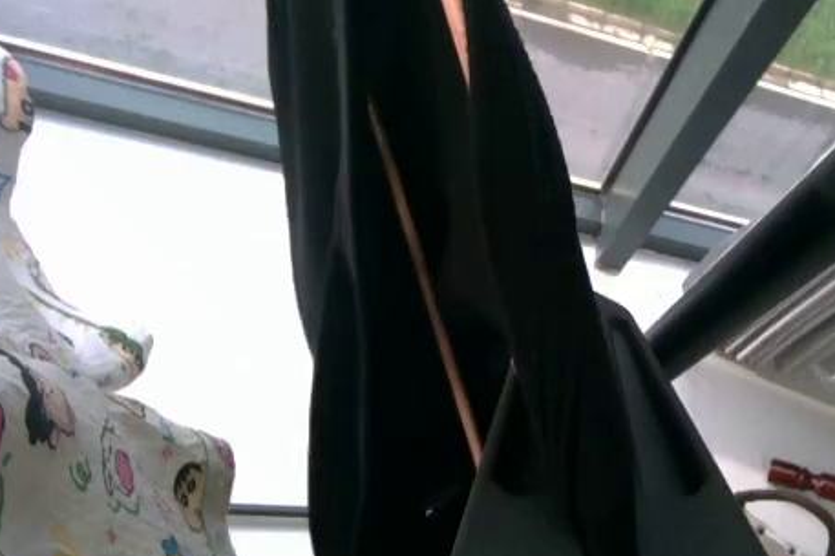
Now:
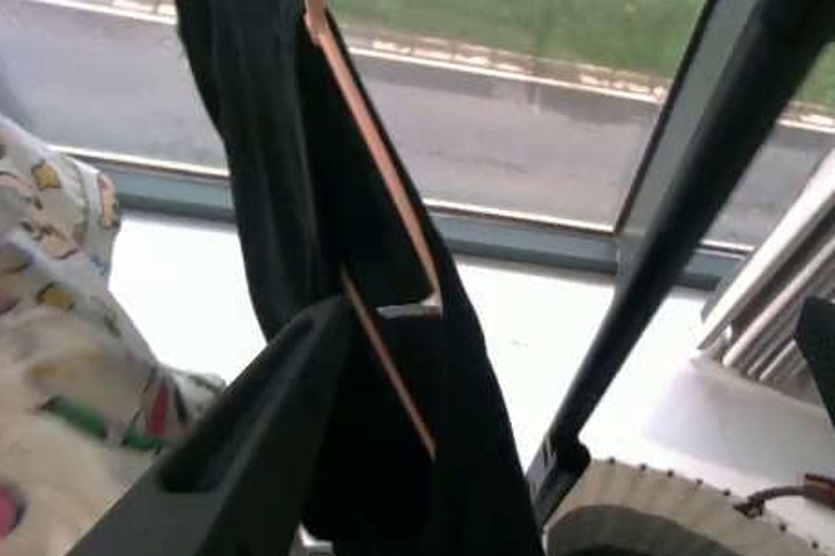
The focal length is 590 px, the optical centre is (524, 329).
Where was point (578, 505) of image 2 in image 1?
hidden
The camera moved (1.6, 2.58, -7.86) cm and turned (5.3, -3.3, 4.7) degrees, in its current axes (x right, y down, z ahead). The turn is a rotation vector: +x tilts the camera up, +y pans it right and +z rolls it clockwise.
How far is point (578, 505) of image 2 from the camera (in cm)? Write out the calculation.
Same point in image 1: hidden, so can't triangulate
Estimated depth ~ 83.5 cm
